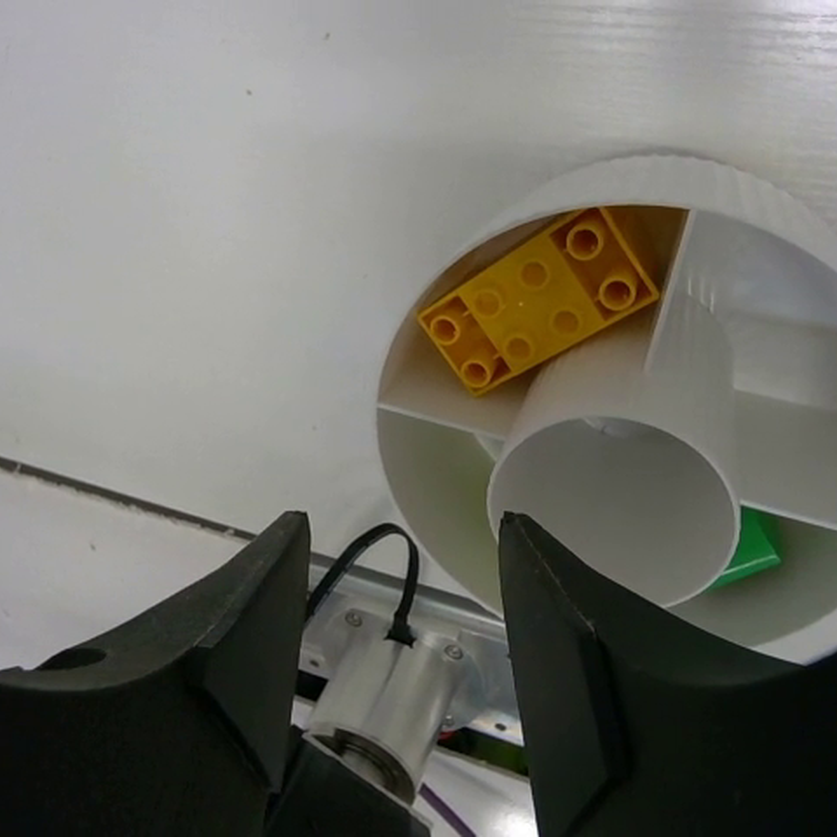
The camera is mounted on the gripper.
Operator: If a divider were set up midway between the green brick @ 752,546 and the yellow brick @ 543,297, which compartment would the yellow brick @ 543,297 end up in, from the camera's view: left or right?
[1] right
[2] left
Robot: [2] left
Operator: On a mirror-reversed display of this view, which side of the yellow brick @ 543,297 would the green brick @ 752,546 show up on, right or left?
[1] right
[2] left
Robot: [2] left
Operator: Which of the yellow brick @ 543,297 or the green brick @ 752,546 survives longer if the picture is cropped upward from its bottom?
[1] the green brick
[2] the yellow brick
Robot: [2] the yellow brick
